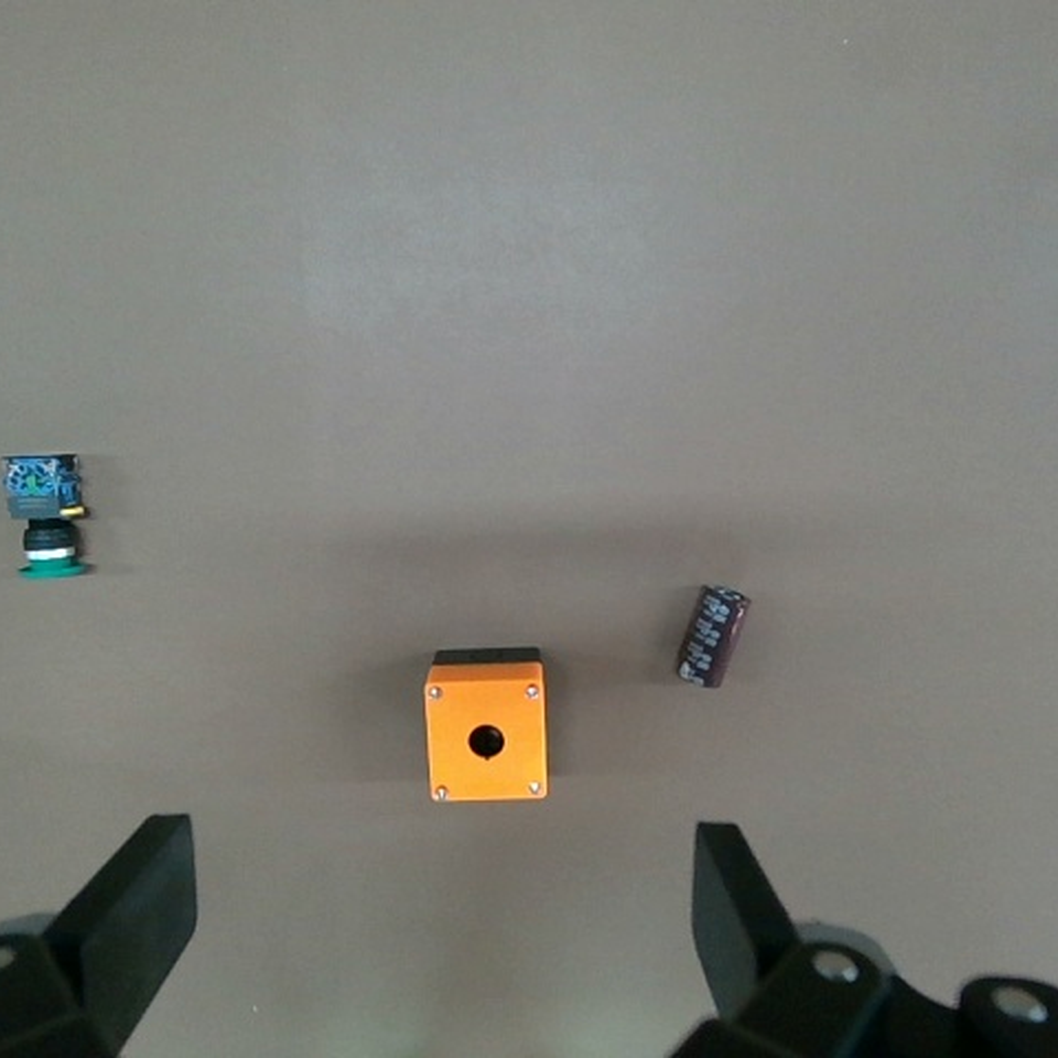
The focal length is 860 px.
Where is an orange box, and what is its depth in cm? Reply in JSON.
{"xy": [486, 695], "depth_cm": 51.5}
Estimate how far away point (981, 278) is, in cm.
52.2
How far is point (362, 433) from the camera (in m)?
0.546
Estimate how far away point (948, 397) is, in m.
0.537
